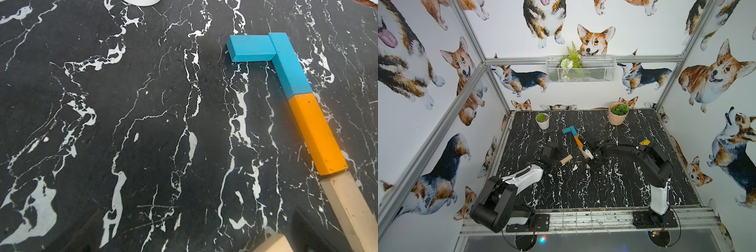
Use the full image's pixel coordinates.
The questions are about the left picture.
Along where the gripper points, the separation between its tips and the giraffe near (316, 134) is 0.115 metres.
With respect to the fingers, the giraffe near (316, 134) is located on the right.
